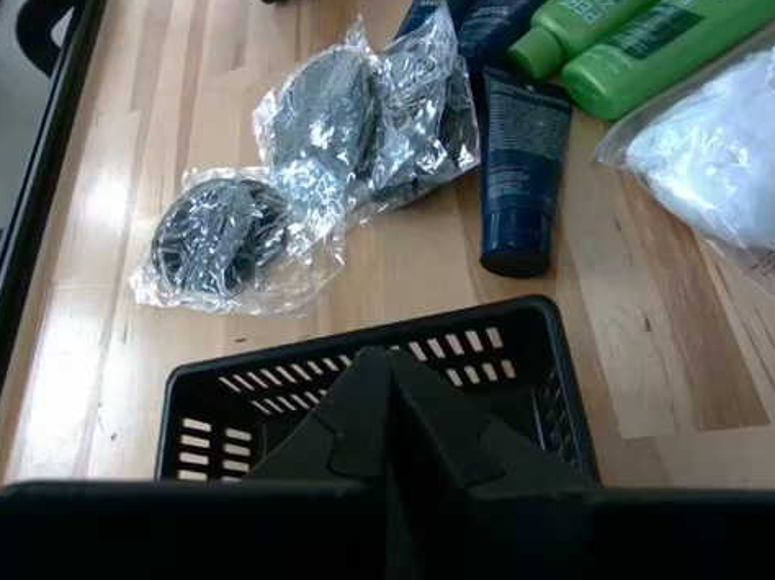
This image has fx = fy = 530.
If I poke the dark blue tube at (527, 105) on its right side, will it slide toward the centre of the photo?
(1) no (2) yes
2
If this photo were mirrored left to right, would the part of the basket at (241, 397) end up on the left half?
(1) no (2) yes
1
